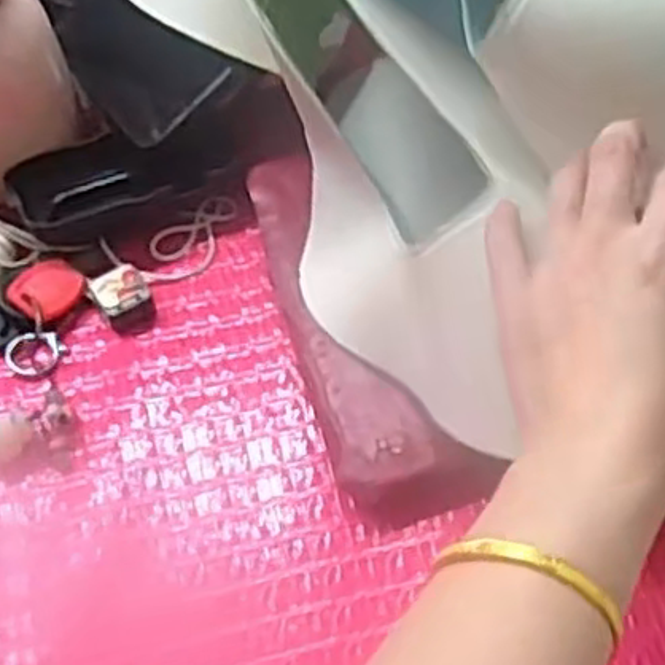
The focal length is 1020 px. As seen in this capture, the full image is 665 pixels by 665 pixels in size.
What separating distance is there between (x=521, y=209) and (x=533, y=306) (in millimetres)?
71

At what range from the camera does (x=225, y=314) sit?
19.66 inches

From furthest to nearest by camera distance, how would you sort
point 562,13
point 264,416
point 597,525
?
point 264,416
point 562,13
point 597,525

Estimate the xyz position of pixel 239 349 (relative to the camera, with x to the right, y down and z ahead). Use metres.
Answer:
(-0.043, 0.009, 0.485)

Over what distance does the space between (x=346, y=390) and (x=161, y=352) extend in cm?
9.6

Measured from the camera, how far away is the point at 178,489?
0.443 m

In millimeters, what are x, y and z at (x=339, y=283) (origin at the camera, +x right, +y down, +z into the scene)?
(4, -21, 460)

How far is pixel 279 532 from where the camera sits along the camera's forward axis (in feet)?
1.403

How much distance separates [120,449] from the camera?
0.456m

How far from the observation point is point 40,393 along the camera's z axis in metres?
0.476

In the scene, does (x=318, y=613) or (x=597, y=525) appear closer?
(x=597, y=525)

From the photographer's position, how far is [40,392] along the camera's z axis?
1.562 feet

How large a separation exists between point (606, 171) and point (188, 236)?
0.250 meters

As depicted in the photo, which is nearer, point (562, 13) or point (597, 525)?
point (597, 525)

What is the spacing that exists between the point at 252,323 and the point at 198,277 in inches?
1.60

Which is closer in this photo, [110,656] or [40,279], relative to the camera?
[110,656]

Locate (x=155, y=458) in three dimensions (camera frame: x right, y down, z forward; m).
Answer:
(-0.077, 0.056, 0.452)

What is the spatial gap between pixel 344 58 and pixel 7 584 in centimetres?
28.1

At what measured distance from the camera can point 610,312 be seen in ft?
1.008

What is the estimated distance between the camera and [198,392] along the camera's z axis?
0.471 meters

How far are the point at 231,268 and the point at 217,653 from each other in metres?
0.194

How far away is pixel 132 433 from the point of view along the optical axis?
46.0 cm

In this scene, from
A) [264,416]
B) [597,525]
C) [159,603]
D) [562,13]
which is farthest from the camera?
[264,416]
